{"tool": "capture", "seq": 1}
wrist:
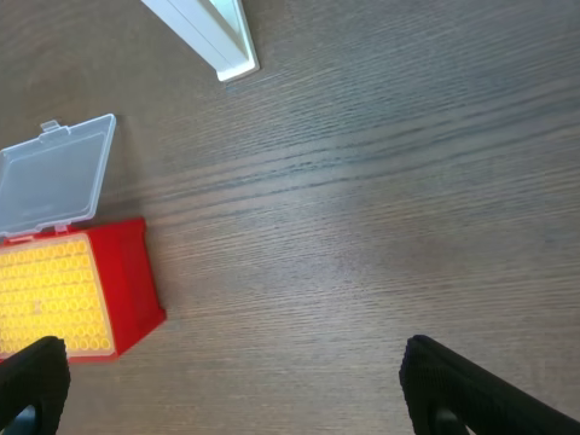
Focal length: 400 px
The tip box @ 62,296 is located 20.4 centimeters from the end effector's fingertips.
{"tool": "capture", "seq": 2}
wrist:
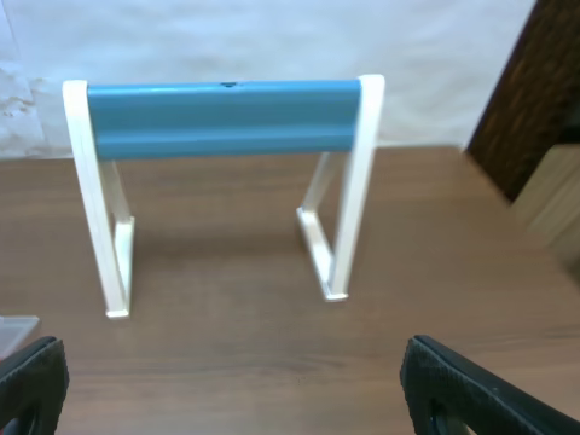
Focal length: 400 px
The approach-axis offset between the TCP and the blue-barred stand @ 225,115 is 31.2 centimeters.
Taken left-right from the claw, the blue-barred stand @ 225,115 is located 1.4 centimeters left.
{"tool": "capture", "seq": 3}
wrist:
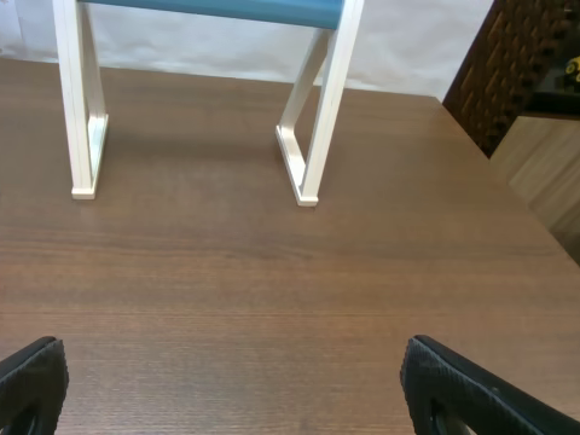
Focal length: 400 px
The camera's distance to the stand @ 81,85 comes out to 40.7 centimeters.
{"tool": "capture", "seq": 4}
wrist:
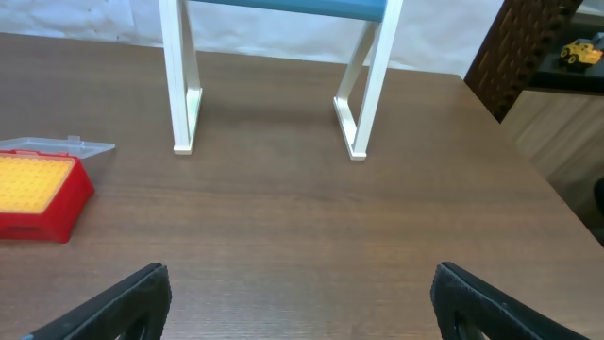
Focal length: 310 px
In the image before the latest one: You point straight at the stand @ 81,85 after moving 16.3 centimeters left and 0.6 centimeters up.
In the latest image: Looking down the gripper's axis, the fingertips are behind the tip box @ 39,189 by 21.2 centimeters.
